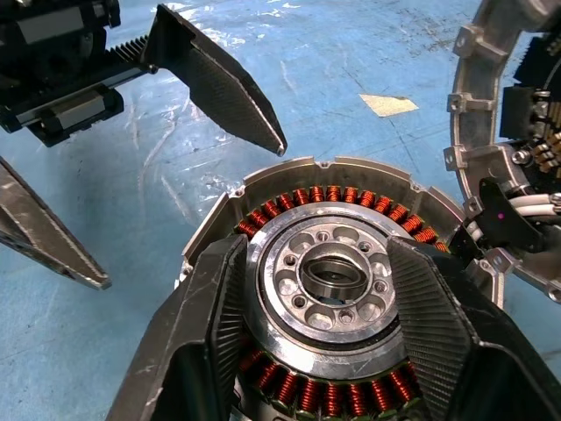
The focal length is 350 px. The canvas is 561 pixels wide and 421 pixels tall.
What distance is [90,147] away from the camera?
205 mm

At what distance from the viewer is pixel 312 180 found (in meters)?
0.122

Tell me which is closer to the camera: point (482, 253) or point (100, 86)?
point (482, 253)

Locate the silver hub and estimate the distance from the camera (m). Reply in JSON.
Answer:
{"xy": [334, 276], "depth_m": 0.105}

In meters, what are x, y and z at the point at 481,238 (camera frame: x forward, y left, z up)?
(0.095, -0.057, -0.008)

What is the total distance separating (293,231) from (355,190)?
2.7cm

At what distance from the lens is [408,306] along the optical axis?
8.4cm

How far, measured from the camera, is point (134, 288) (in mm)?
137

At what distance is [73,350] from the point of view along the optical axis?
0.123 meters

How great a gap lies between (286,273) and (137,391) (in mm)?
53

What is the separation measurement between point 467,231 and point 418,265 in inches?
1.08

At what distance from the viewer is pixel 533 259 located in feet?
0.282

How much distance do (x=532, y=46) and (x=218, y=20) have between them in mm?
291

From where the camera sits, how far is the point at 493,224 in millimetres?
90

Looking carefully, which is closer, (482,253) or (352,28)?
(482,253)

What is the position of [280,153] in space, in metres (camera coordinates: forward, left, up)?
(0.124, -0.001, 0.021)

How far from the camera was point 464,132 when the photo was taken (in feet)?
0.316

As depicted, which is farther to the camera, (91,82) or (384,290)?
(91,82)
